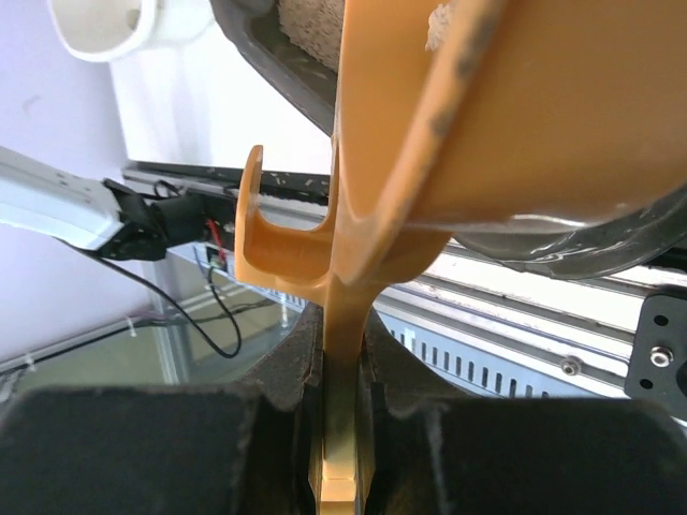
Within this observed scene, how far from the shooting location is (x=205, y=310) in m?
0.879

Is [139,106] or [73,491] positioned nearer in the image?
[73,491]

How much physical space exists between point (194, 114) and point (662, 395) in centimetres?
54.2

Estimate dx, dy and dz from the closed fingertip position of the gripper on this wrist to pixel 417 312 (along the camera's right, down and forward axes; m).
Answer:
(0.060, 0.030, 0.202)

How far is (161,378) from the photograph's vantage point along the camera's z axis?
3.098 feet

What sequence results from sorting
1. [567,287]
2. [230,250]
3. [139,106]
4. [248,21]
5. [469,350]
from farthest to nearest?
[139,106], [230,250], [469,350], [248,21], [567,287]

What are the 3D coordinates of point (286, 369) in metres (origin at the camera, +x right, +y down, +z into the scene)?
(-0.013, 0.024, 0.090)

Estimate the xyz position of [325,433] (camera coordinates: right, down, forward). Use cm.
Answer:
(-0.6, 4.7, 11.2)

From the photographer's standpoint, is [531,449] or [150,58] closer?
[531,449]

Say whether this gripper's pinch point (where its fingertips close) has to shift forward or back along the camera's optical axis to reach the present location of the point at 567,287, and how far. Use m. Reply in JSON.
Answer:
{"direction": "forward", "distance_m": 0.107}

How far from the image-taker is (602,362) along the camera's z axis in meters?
0.254

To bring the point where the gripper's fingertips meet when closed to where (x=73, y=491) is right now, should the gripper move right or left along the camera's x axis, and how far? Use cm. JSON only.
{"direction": "left", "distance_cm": 1.8}

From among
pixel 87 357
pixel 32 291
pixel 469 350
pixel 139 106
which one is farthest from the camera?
pixel 87 357

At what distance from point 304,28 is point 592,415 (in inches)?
14.21

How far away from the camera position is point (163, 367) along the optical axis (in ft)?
3.021

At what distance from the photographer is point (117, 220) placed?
1.470 ft

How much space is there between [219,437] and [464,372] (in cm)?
32.4

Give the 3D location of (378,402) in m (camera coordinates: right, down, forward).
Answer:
(0.005, 0.025, 0.071)

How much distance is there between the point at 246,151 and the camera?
469 millimetres

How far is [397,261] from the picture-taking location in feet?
0.279

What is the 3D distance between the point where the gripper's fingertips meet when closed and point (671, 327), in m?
0.189

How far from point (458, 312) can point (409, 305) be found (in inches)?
1.87

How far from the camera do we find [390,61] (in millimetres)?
85

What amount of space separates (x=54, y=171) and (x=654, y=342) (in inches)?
19.85

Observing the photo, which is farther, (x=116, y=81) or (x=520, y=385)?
(x=116, y=81)

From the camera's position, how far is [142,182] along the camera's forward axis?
72.1cm

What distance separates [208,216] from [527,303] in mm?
420
